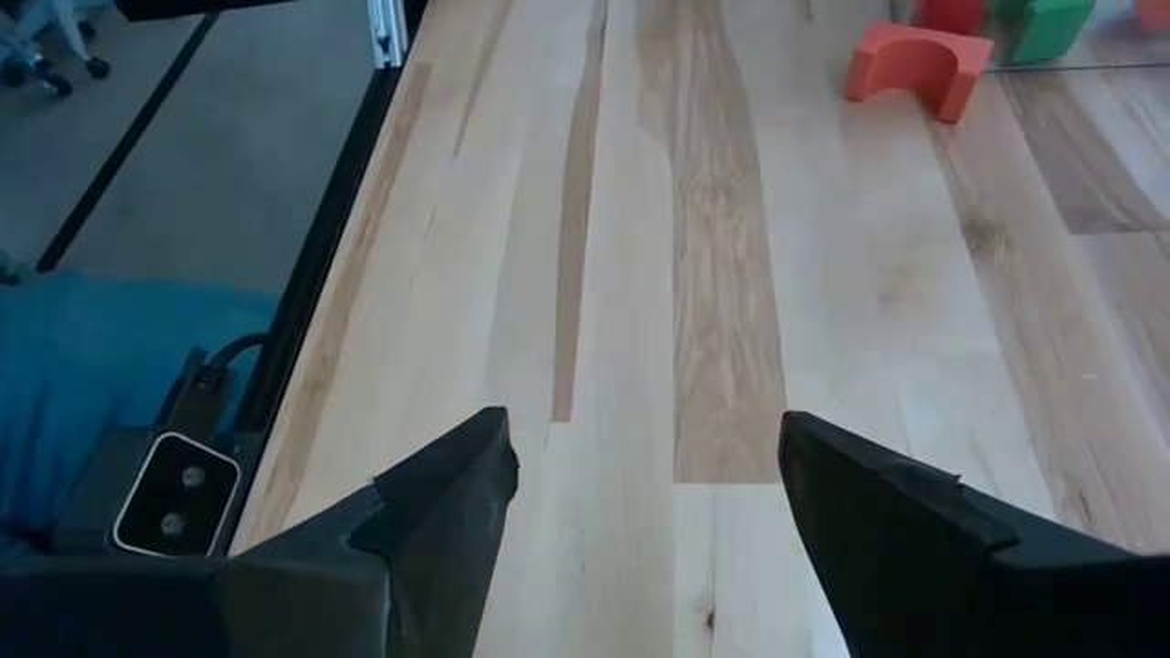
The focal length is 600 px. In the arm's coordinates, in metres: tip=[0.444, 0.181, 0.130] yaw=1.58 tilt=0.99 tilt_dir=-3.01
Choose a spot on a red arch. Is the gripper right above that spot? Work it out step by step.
Red arch: at (918, 64)
Spot straight below the gripper: (690, 587)
Gap right in the image ≈ 0.143 m
Gap up in the image ≈ 0.250 m
Image right, in the arm's axes = (cos(yaw), sin(yaw)) = (cos(1.58), sin(1.58)) = (-0.009, 1.000)
Image up, in the arm's axes = (-sin(yaw), cos(yaw)) = (-1.000, -0.009)
Move = gap right × image right + gap up × image up = 0.143 × (-0.009, 1.000) + 0.250 × (-1.000, -0.009) = (-0.251, 0.141) m
New position = tip + move = (0.444, 0.181) + (-0.251, 0.141) = (0.193, 0.322) m
Distance to move = √((-0.251)² + 0.141²) = 0.288 m
Lined up (within 0.02 m)? 0.288 ≥ 0.02, so no
